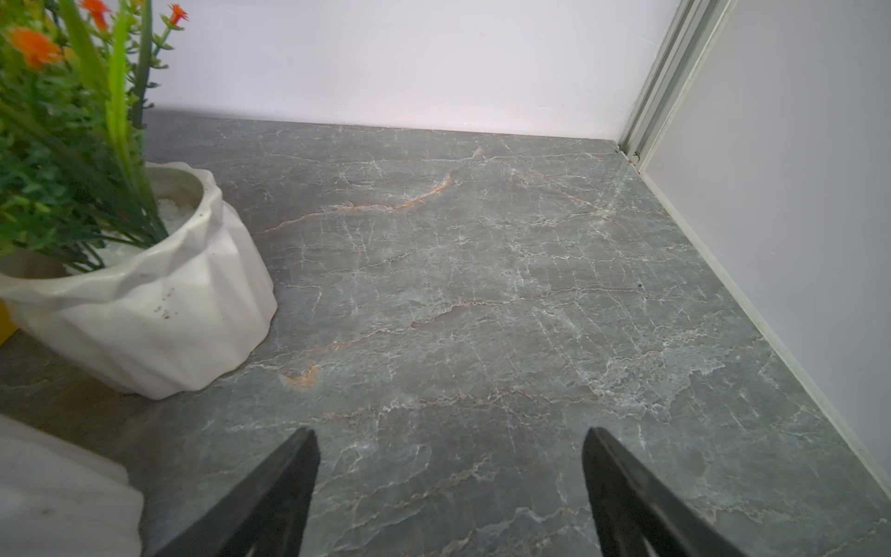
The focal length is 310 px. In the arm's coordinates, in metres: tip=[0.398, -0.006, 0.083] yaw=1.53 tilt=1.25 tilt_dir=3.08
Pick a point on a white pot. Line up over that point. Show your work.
White pot: pixel (159, 321)
Going straight down, the gripper lands at: (442, 501)
Error right in the image ≈ -0.125 m
Error up in the image ≈ 0.048 m
Image right, in the arm's axes = (cos(yaw), sin(yaw)) = (cos(1.53), sin(1.53)) = (0.041, 0.999)
Image up, in the arm's axes = (-sin(yaw), cos(yaw)) = (-0.999, 0.041)
Move = error right × image right + error up × image up = -0.125 × (0.041, 0.999) + 0.048 × (-0.999, 0.041) = (-0.053, -0.123) m
Target = tip + move = (0.398, -0.006) + (-0.053, -0.123) = (0.345, -0.129) m
Distance to move = √((-0.053)² + (-0.123)²) = 0.134 m
Lined up before the move (within 0.02 m)? 0.134 ≥ 0.02, so no
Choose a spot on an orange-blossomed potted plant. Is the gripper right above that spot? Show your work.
Orange-blossomed potted plant: pixel (137, 285)
Going straight down, the gripper lands at: (442, 501)
Error right in the image ≈ -0.125 m
Error up in the image ≈ 0.052 m
Image right, in the arm's axes = (cos(yaw), sin(yaw)) = (cos(1.53), sin(1.53)) = (0.041, 0.999)
Image up, in the arm's axes = (-sin(yaw), cos(yaw)) = (-0.999, 0.041)
Move = error right × image right + error up × image up = -0.125 × (0.041, 0.999) + 0.052 × (-0.999, 0.041) = (-0.057, -0.123) m
Target = tip + move = (0.398, -0.006) + (-0.057, -0.123) = (0.341, -0.129) m
Distance to move = √((-0.057)² + (-0.123)²) = 0.136 m
Lined up (within 0.02 m)? 0.136 ≥ 0.02, so no
